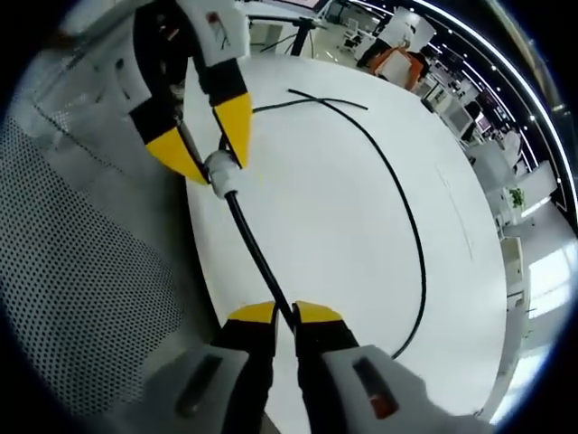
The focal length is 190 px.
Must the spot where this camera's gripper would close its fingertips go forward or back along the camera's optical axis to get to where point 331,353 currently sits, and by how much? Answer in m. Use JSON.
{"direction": "back", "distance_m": 0.068}

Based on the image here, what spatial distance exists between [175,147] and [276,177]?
15.2cm

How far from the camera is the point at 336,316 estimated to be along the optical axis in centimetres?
8.6

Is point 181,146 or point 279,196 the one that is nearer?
point 181,146

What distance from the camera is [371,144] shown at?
1.057ft

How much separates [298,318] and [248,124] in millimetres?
110

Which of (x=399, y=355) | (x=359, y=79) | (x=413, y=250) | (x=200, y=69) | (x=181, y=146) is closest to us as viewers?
(x=200, y=69)

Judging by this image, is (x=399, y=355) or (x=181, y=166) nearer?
(x=181, y=166)

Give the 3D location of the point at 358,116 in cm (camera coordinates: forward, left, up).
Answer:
(35.0, -14.7, 22.3)

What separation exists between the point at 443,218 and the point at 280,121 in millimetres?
394

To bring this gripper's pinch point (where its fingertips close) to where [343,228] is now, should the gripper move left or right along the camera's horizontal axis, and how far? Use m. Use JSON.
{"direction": "right", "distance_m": 0.063}

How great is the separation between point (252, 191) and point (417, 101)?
3.146 feet

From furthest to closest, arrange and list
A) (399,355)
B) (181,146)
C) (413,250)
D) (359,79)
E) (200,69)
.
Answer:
(359,79), (413,250), (399,355), (181,146), (200,69)

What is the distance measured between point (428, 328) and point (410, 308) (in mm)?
73

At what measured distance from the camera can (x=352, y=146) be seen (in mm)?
299

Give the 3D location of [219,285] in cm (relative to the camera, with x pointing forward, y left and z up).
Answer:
(16.7, 6.8, -6.3)

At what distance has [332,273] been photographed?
20.6 centimetres

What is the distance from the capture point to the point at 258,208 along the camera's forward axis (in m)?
0.21

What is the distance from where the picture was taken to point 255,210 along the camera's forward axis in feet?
0.68

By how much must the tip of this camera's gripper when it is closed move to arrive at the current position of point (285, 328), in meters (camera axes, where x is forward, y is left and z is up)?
(0.044, 0.008, -0.047)

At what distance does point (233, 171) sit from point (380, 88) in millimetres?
686

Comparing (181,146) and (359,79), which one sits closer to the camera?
(181,146)

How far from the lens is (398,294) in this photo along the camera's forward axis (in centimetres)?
22.2

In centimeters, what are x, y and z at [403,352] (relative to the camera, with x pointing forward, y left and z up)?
(19.1, -16.6, -19.4)

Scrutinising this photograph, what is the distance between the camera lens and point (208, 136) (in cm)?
22.3

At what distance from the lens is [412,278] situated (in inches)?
9.42

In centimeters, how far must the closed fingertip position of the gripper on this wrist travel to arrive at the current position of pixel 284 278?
6.4
